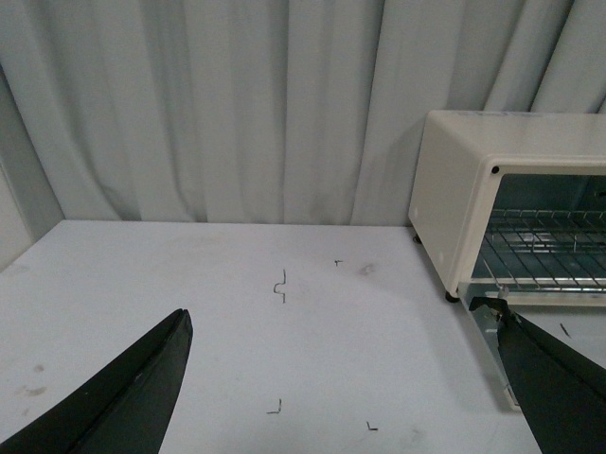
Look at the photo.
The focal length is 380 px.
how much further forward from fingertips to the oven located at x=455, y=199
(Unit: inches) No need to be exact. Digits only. 12
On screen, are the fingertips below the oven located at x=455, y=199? yes
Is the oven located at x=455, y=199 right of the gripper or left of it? right
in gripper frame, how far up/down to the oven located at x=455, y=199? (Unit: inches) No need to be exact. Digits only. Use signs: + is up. -4
